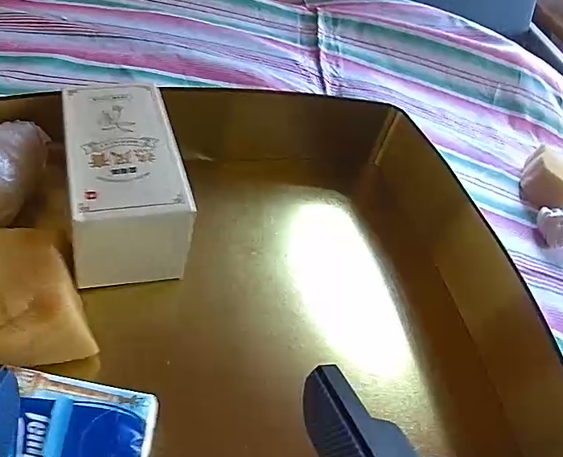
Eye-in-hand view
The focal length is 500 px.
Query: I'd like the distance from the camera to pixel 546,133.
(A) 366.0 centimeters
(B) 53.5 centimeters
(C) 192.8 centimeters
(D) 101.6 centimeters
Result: (B) 53.5 centimeters
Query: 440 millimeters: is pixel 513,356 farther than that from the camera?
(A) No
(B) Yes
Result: (A) No
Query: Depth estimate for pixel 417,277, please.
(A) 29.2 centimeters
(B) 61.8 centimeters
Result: (A) 29.2 centimeters
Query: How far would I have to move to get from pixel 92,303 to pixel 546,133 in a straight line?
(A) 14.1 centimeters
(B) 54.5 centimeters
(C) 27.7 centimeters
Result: (B) 54.5 centimeters
